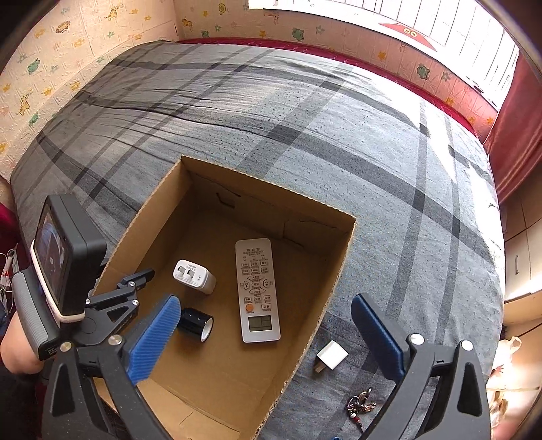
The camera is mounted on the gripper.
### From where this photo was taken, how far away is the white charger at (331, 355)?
The camera is 21.7 centimetres from the white charger at (331, 355).

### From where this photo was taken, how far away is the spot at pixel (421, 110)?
The camera is 45.9 centimetres from the spot at pixel (421, 110).

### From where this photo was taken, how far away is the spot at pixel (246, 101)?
The camera is 45.8 centimetres from the spot at pixel (246, 101).

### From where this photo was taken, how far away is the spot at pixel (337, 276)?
The camera is 16.7 centimetres from the spot at pixel (337, 276).

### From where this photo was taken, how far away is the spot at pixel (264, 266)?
The camera is 26.3 centimetres from the spot at pixel (264, 266).

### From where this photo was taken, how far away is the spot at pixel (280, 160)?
The camera is 36.4 centimetres from the spot at pixel (280, 160).

